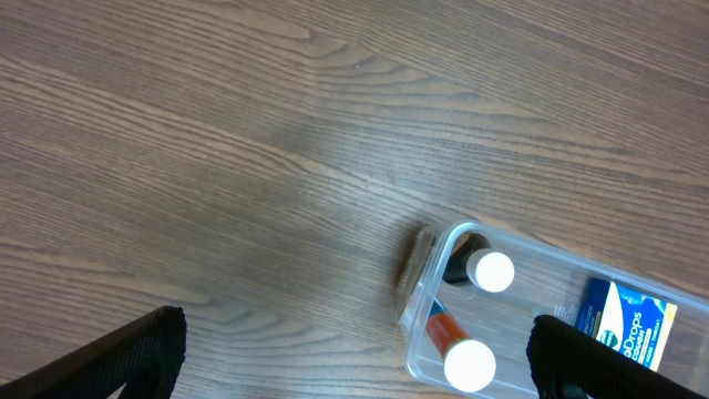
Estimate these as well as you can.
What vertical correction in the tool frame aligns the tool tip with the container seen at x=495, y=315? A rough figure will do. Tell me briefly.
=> Shift 0.21 m down.
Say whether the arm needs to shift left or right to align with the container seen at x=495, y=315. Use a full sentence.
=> From the hand's current position, the container seen at x=495, y=315 is to the right.
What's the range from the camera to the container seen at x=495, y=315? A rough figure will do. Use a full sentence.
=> The picture puts the container seen at x=495, y=315 at a depth of 0.38 m.
